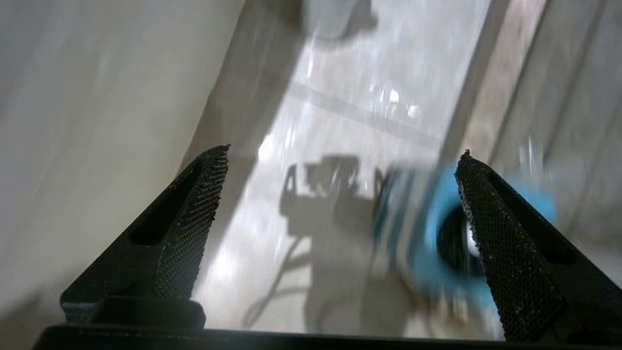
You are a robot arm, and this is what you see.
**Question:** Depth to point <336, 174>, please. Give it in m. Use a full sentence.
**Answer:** The image puts point <336, 174> at a depth of 0.398 m.

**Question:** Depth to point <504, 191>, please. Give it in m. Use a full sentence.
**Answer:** The image puts point <504, 191> at a depth of 0.098 m.

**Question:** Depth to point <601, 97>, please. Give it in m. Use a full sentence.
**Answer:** The image puts point <601, 97> at a depth of 0.379 m.

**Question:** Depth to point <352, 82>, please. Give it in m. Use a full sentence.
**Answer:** The image puts point <352, 82> at a depth of 0.388 m.

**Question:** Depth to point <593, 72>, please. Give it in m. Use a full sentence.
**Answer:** The image puts point <593, 72> at a depth of 0.375 m.

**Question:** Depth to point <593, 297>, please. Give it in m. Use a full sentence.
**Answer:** The image puts point <593, 297> at a depth of 0.066 m.

